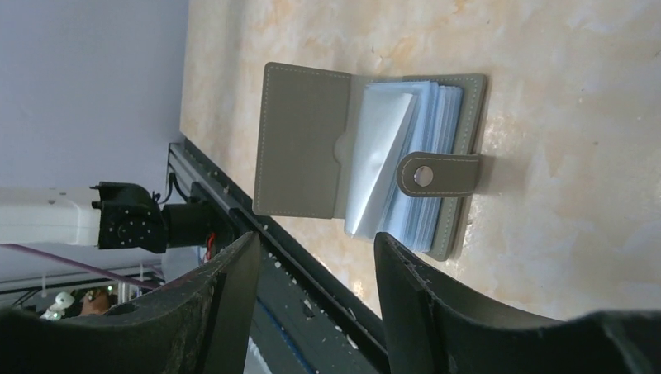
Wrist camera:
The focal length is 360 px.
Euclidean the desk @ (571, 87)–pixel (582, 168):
0.04 meters
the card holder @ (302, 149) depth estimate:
0.25 meters
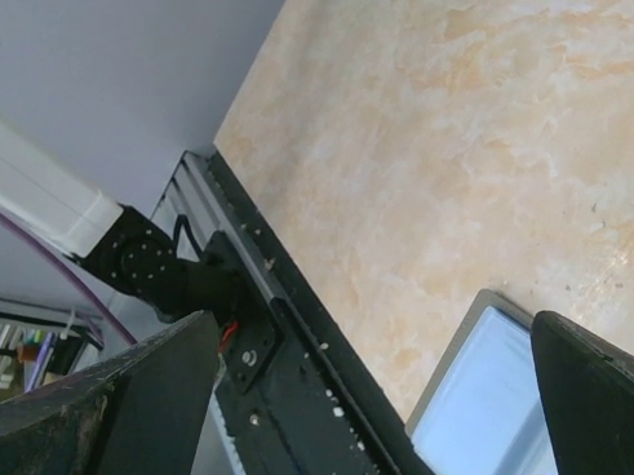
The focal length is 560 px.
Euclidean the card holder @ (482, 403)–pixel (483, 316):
0.05 meters
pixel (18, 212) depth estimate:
0.44 meters
